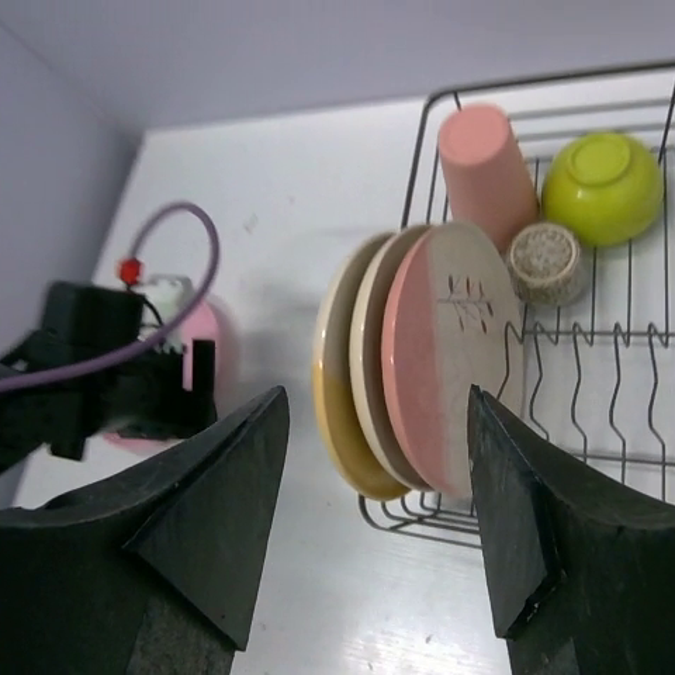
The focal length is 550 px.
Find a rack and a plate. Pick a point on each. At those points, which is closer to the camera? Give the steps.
Rack: pixel (632, 376), depth ≈ 48.4 cm
Plate: pixel (450, 303), depth ≈ 41.7 cm
Compare the depths: 41.7 < 48.4
Closer to the camera: plate
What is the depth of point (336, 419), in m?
0.360
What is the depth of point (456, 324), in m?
0.421
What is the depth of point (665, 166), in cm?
54.0
